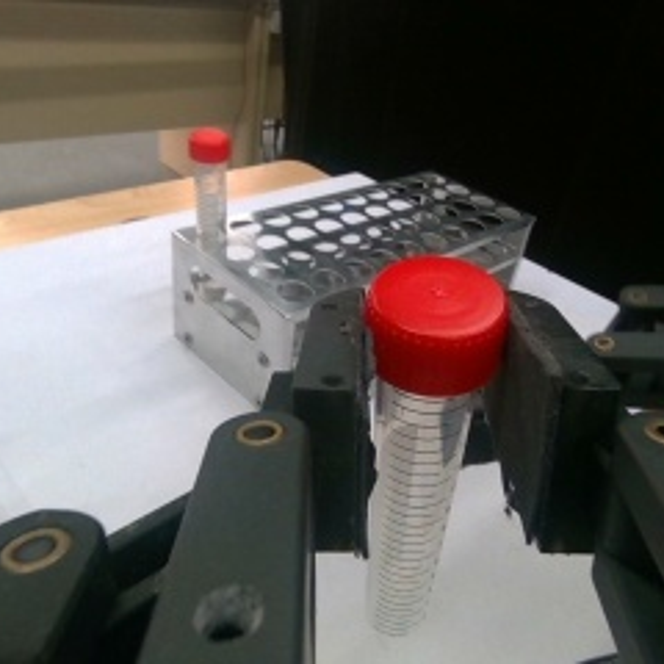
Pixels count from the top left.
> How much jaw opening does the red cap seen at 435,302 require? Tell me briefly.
For the red cap seen at 435,302, the width is 2.2cm.
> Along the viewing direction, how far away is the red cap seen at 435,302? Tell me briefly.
The depth of the red cap seen at 435,302 is 10.0cm.
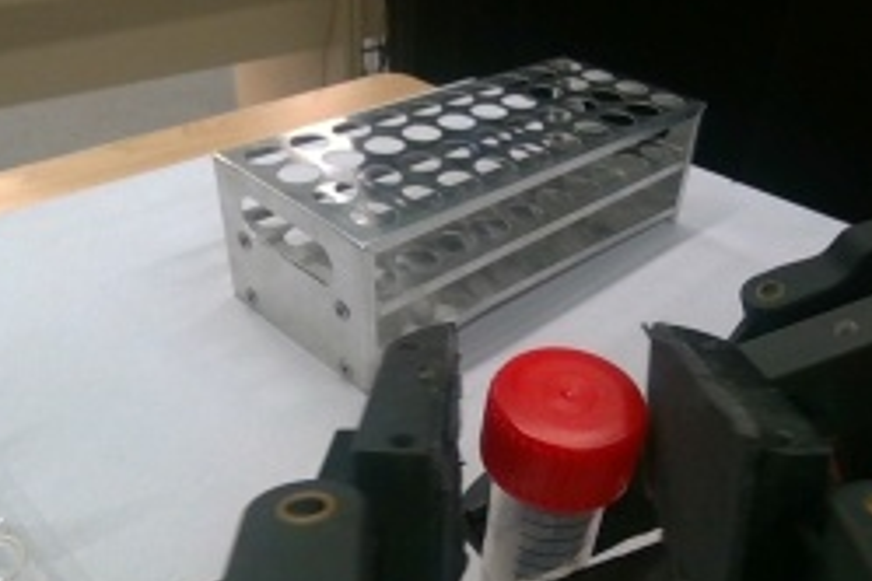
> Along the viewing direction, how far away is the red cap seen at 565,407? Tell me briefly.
The depth of the red cap seen at 565,407 is 9.9cm.
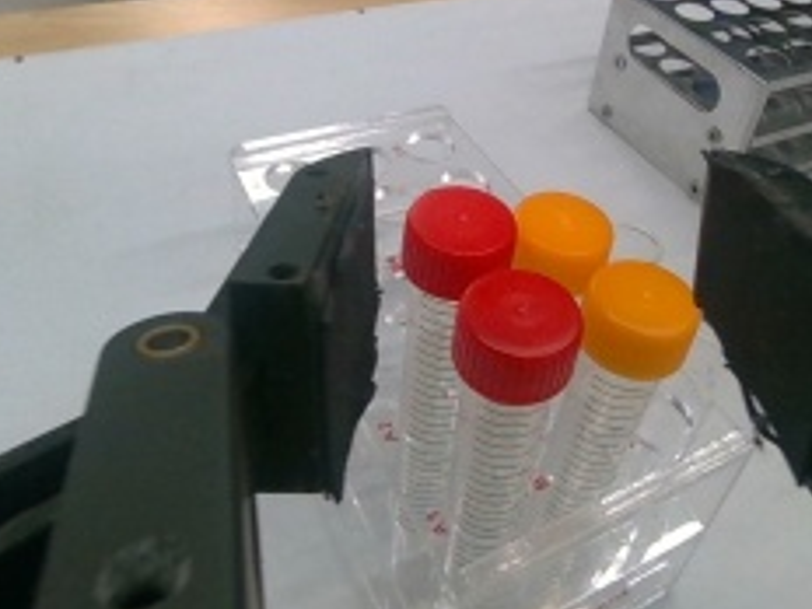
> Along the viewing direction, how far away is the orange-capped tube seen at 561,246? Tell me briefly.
The depth of the orange-capped tube seen at 561,246 is 14.6cm.
